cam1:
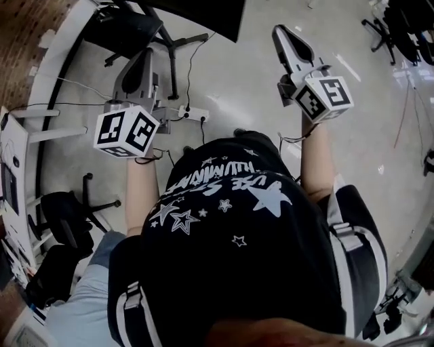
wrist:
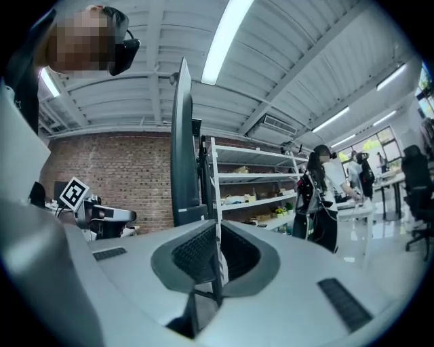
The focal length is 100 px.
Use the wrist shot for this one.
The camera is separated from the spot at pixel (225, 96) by 5.4 feet.
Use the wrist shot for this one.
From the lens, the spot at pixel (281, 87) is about 4.3 feet away.
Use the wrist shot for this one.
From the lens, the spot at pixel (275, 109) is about 6.4 feet away.
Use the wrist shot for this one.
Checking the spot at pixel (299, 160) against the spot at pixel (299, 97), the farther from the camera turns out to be the spot at pixel (299, 160).
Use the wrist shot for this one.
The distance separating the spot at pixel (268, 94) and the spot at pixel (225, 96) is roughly 2.8 feet.
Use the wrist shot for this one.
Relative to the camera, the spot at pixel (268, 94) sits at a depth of 5.2 feet.
